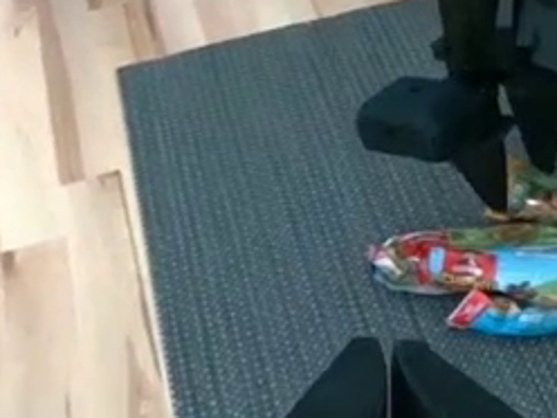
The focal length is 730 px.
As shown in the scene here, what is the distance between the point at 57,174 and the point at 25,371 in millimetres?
152

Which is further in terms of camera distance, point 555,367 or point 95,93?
point 95,93

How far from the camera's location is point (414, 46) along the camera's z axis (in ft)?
1.855

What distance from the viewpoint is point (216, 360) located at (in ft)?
1.402

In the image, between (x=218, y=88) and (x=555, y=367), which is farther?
(x=218, y=88)

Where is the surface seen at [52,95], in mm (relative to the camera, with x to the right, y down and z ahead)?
(-174, -87, 576)

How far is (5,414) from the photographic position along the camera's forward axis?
1.387 ft

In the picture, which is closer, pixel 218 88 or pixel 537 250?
pixel 537 250

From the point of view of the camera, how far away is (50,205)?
0.511m

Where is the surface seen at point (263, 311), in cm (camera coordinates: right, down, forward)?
(-0.9, 6.2, 44.2)

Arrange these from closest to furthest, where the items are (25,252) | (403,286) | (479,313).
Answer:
1. (479,313)
2. (403,286)
3. (25,252)

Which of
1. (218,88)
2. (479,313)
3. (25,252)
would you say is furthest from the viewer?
(218,88)

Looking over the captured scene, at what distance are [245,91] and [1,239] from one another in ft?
0.669

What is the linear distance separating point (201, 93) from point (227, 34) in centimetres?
6.6

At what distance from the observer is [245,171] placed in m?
0.510

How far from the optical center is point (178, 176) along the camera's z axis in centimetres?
51.4

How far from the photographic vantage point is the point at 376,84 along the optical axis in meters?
0.545

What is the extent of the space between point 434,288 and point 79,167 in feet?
0.876

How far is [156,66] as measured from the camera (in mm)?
583

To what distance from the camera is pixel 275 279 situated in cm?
45.5

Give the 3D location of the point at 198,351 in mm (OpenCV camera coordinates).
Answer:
(-47, 85, 432)

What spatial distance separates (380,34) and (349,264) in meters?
0.213

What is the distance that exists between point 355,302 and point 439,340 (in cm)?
5.5
